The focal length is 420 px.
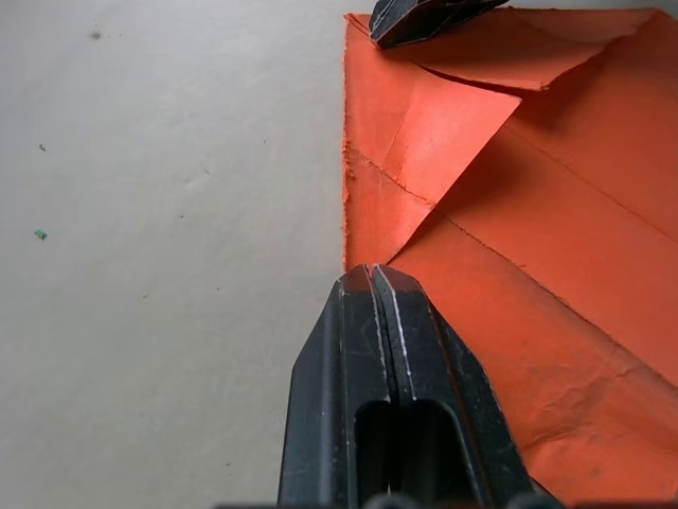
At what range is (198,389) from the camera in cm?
9.5

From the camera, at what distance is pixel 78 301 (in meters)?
0.103

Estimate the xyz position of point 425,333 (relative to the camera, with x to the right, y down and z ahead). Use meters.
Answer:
(0.014, 0.013, 0.068)

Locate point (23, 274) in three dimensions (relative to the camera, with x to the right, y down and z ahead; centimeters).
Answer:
(-8.0, 0.5, 10.5)

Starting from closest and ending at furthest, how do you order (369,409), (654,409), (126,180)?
(369,409) < (654,409) < (126,180)

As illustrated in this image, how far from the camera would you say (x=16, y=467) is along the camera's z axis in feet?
0.292

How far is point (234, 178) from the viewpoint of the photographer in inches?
4.53

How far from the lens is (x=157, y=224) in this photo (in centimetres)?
11.1

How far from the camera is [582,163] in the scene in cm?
11.5

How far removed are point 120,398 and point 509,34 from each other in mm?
149

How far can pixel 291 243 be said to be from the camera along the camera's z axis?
0.353 ft

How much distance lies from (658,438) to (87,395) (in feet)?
0.412

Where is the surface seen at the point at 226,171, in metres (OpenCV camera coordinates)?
(-0.031, -0.023, 0.116)

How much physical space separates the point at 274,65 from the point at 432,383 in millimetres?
109

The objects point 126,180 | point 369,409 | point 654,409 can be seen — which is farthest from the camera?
point 126,180

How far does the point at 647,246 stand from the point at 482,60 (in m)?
0.069

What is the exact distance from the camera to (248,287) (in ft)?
0.341

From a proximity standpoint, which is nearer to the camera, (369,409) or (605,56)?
(369,409)

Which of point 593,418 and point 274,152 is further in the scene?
point 274,152

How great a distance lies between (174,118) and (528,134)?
0.103 m

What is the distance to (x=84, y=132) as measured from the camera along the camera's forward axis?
119mm

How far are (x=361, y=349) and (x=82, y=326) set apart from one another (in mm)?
75

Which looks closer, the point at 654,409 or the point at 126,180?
the point at 654,409
